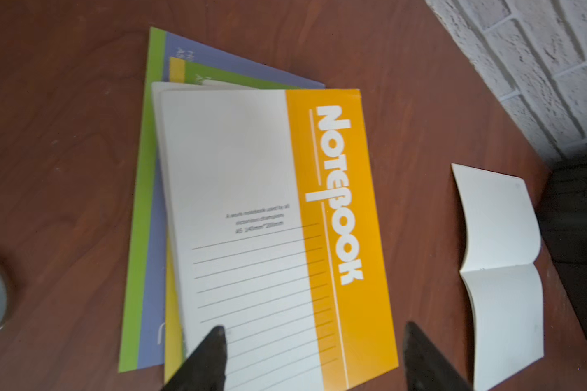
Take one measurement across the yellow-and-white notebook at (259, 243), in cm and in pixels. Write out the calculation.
Actual size: about 15.4 cm
Opposite edges: (174, 256), (378, 226)
Size in the image = sqrt((378 - 174)^2 + (256 - 226)^2) = 206 px
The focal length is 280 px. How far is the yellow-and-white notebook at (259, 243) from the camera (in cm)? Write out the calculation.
Distance from the camera = focal length * actual size / size in the image = 280 * 15.4 / 206 = 20.9 cm
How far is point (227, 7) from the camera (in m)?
0.237
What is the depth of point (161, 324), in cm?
17.9
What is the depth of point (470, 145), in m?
0.418
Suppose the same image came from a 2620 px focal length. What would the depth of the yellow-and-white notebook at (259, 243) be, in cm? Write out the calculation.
Distance from the camera = focal length * actual size / size in the image = 2620 * 15.4 / 206 = 195.9 cm
